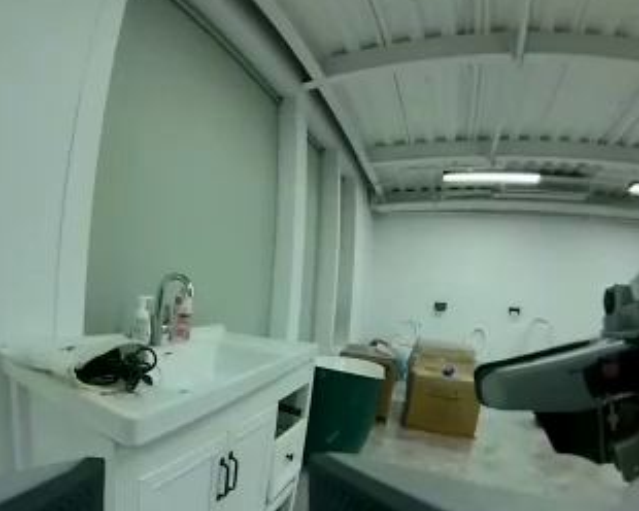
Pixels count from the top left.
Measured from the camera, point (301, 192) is 2.48 m away.
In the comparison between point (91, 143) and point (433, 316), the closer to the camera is point (91, 143).
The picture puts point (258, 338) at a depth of 1.32 m.
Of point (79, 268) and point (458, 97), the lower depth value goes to point (79, 268).
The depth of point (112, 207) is 0.96 m.
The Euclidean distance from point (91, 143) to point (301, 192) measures 1.81 m.
